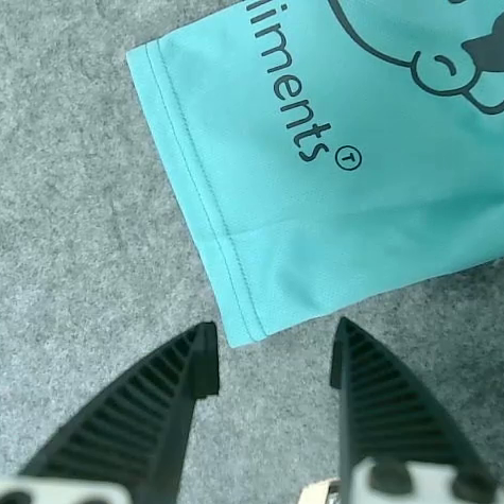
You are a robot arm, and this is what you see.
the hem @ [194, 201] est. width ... 1.7 centimetres.
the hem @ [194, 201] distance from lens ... 21.8 centimetres.
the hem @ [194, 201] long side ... 14.1 centimetres.
